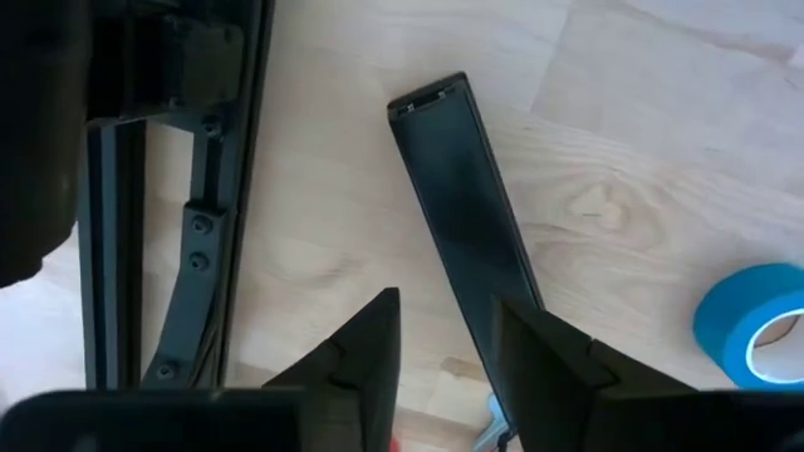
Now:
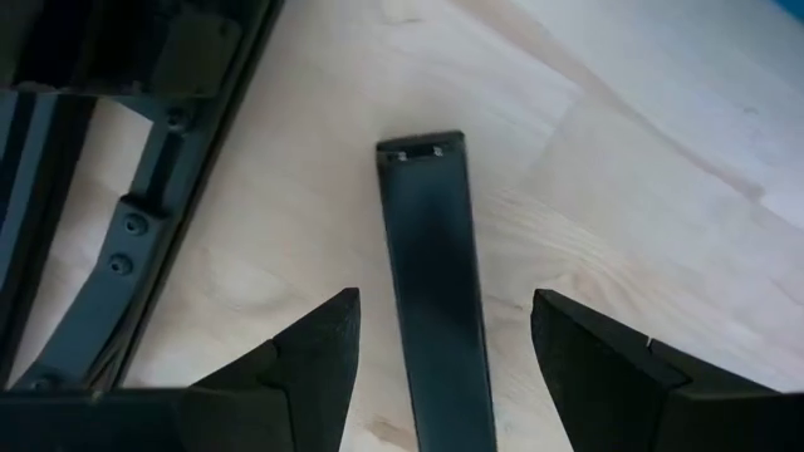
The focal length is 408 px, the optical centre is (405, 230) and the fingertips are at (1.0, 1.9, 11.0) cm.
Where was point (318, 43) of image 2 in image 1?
[314, 27]
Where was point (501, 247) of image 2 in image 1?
[527, 174]
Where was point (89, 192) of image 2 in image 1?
[160, 208]
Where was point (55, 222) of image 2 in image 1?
[141, 242]
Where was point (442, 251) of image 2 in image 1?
[466, 187]
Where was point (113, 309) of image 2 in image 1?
[203, 300]
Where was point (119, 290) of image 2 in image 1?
[203, 284]
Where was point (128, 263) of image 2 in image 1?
[204, 258]
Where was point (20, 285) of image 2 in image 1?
[128, 300]
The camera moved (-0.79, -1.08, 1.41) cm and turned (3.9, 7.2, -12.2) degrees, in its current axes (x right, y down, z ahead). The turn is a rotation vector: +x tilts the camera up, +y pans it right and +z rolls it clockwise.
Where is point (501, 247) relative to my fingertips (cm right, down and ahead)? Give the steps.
In image 1: (527, 174)
Lens distortion: small
Corrected for the turn = (527, 174) rotated by (-3.9, -7.2, 12.2) degrees = (479, 224)
Shift in y = 224 - 247 = -23 px
Pixels from centre = 224 - 230 = -6 px
Depth = (focal length * move down - pixels from centre * move ahead) / shift = (408 * (-1.08) - (-6) * 1.41) / (-23) = (-440.64 - (-8.46)) / (-23) = -432.18 / (-23) = 18.8 cm
Right of the camera = (x - centre x) * depth / focal length = (501 - 405) * 18.8 / 408 = 4.4 cm
Down from the camera = (y - centre y) * depth / focal length = (247 - 230) * 18.8 / 408 = 0.8 cm
From the fingertips = (right, down, depth) - fingertips = (4.4, 0.8, 18.8) - (1.0, 1.9, 11.0) = (3.4, -1.1, 7.8) cm
Between the fingers? no
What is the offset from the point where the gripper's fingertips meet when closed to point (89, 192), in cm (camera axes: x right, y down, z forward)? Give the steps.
In image 1: (160, 208)
Lens distortion: small, but the point shifts too little to triangulate reliably
Estimated depth ~ 18.4 cm
Right of the camera = (x - centre x) * depth / focal length = (89 - 405) * 18.4 / 408 = -14.3 cm
Down from the camera = (y - centre y) * depth / focal length = (192 - 230) * 18.4 / 408 = -1.7 cm
From the fingertips = (right, down, depth) - fingertips = (-14.3, -1.7, 18.4) - (1.0, 1.9, 11.0) = (-15.3, -3.6, 7.4) cm
Between the fingers? no
